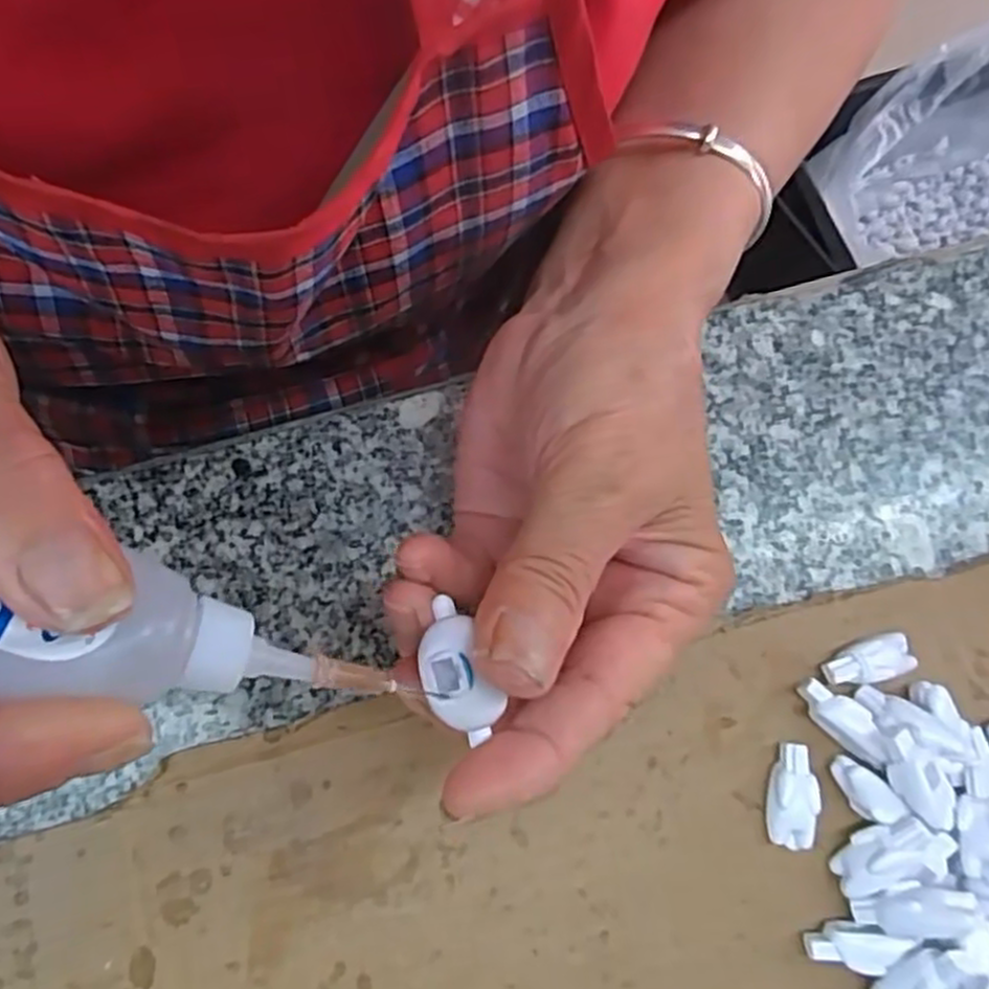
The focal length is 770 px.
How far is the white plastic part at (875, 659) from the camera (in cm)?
23.7
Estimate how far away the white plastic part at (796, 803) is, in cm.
22.7
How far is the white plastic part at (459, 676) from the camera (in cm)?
17.0
